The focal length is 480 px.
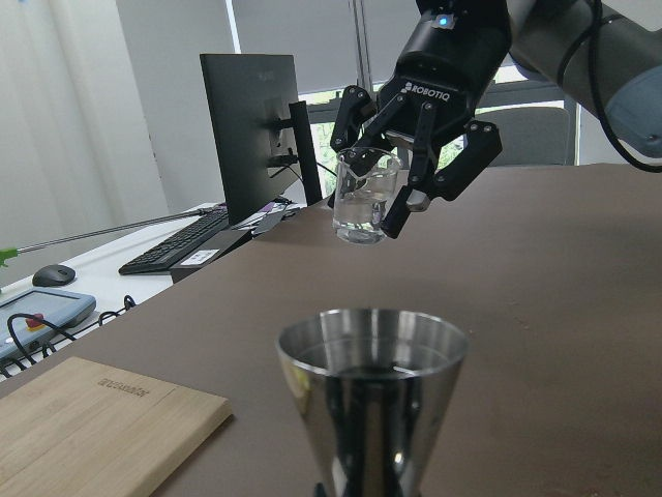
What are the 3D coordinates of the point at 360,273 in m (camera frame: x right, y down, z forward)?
(0.043, 0.033, 0.710)

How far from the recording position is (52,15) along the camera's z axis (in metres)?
2.193

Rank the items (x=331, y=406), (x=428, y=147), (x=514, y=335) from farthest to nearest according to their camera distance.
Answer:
(x=514, y=335) → (x=428, y=147) → (x=331, y=406)

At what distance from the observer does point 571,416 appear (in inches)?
15.18

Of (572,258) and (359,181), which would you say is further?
(572,258)

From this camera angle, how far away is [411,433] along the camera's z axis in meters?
0.130

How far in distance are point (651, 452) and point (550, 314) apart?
20.8 cm

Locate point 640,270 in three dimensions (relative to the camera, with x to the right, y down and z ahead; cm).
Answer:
(38.8, 2.4, 60.1)

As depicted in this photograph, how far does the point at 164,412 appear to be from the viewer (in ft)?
1.426

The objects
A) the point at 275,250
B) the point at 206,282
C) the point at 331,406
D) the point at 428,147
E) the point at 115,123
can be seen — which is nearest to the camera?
the point at 331,406

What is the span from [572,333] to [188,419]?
1.262 feet

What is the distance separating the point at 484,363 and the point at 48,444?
1.315 ft

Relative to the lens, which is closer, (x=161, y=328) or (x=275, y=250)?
(x=161, y=328)

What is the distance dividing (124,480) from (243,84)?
79.5 cm

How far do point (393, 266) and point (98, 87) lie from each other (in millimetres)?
2088

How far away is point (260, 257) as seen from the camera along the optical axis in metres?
0.838

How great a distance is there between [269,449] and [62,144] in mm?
2395

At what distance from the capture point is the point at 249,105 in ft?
3.281

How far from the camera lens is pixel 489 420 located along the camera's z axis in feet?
1.293

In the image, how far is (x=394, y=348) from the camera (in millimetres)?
170

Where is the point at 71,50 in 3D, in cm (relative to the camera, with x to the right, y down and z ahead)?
(-120.6, -93.3, 222.4)

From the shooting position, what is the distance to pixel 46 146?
2416 millimetres

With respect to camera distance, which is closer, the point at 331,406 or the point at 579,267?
the point at 331,406
